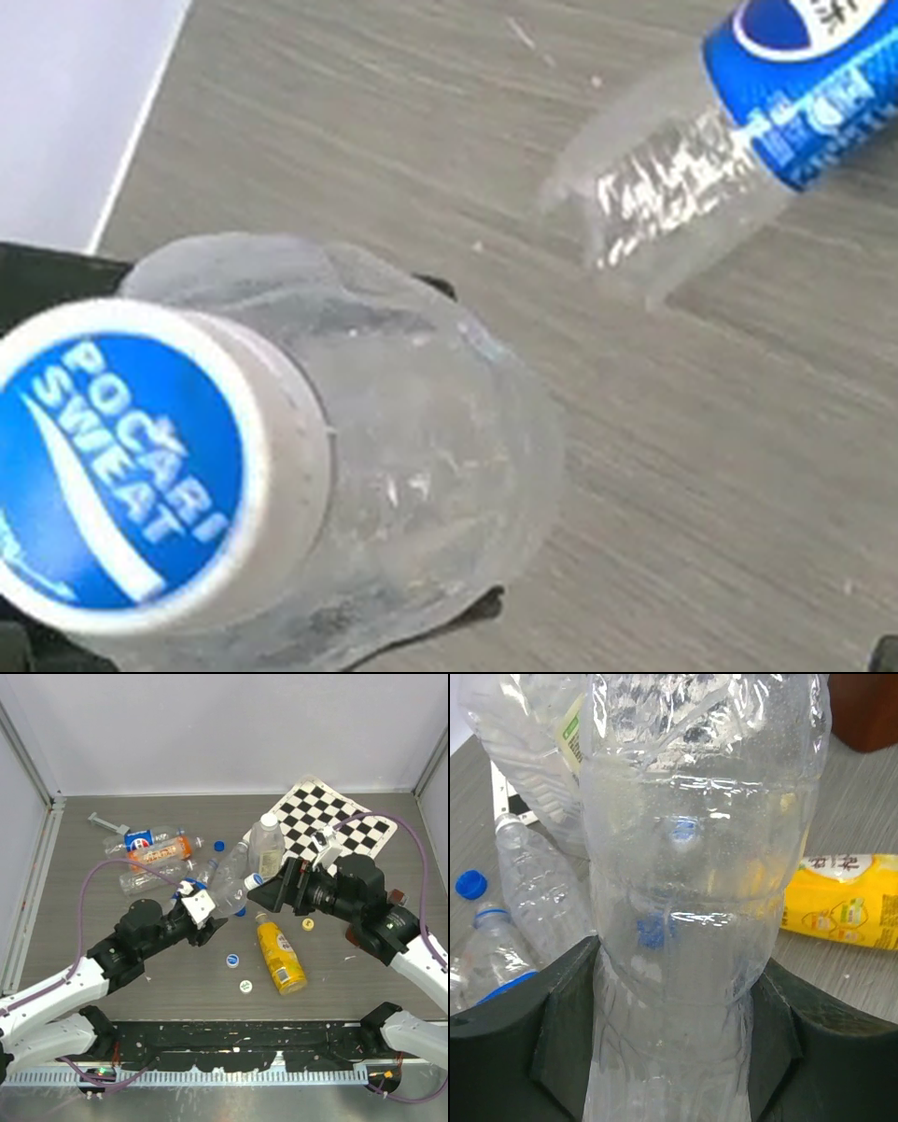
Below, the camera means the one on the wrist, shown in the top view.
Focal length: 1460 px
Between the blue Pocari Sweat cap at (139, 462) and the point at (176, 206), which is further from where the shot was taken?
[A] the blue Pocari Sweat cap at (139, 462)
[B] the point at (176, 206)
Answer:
[B] the point at (176, 206)
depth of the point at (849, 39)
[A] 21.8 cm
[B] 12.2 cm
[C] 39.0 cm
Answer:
[C] 39.0 cm
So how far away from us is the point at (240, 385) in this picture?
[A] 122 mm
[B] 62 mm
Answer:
[A] 122 mm
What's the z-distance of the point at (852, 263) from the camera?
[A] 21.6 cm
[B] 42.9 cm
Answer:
[B] 42.9 cm
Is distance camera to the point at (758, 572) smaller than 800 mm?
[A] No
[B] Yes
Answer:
[B] Yes
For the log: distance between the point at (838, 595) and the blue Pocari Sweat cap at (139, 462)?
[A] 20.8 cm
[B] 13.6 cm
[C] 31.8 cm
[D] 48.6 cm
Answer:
[C] 31.8 cm
